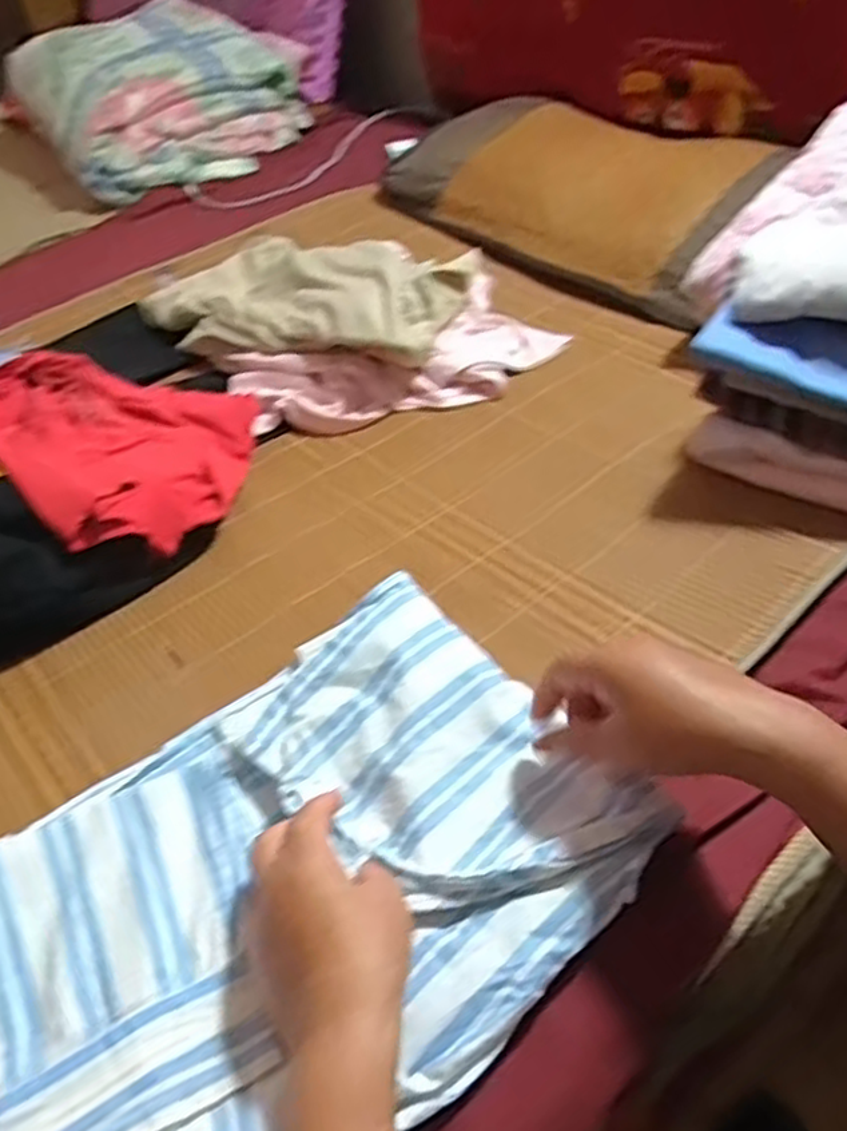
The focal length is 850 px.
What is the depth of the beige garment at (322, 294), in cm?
101.3
